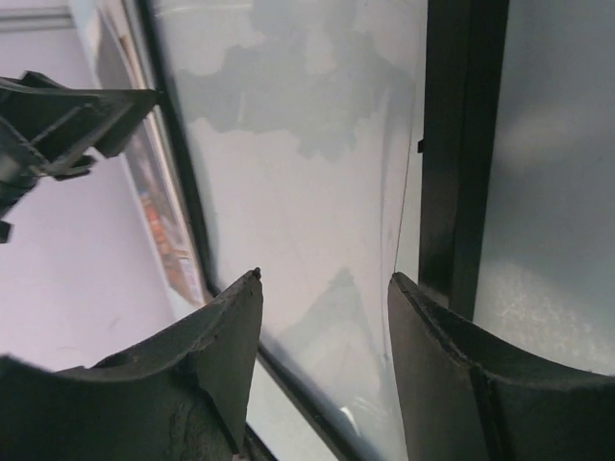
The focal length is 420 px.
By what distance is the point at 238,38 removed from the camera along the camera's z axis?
23.9 centimetres

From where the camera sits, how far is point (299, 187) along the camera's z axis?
9.24 inches

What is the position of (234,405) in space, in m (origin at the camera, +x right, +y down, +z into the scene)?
(-0.018, 0.044, 0.104)

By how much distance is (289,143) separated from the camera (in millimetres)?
228

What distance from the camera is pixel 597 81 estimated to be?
0.092m

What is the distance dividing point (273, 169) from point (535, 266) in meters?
0.169

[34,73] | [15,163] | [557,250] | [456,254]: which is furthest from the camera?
[34,73]

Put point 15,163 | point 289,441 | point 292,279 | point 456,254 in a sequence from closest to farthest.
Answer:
1. point 456,254
2. point 292,279
3. point 15,163
4. point 289,441

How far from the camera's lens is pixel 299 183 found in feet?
0.764

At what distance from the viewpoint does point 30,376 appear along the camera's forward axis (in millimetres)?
39

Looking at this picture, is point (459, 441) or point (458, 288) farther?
point (458, 288)

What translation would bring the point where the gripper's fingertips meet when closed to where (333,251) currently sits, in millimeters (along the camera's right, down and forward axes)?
(9, -6, 75)

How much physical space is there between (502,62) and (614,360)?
88 mm

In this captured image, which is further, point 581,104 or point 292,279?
point 292,279

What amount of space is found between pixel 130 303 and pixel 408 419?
0.916 meters

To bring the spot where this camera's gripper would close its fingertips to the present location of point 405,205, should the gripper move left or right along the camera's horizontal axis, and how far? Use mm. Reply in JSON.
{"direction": "right", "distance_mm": 33}

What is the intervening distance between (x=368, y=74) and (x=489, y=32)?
5.7 cm

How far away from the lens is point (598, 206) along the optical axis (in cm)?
10.0

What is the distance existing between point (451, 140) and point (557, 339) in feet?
0.226

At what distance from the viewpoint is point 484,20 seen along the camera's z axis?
0.348ft

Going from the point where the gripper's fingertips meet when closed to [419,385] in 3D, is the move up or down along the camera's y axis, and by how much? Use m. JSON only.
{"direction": "down", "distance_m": 0.020}

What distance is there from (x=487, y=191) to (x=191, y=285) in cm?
53.0

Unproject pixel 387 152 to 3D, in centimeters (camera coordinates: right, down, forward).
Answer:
(3.2, -3.1, 16.2)

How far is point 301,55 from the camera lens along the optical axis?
192 millimetres

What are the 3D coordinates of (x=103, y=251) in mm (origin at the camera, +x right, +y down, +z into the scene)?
(-426, 43, 886)

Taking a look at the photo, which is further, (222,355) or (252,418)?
(252,418)

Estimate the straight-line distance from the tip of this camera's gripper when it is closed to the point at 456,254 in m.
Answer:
0.047
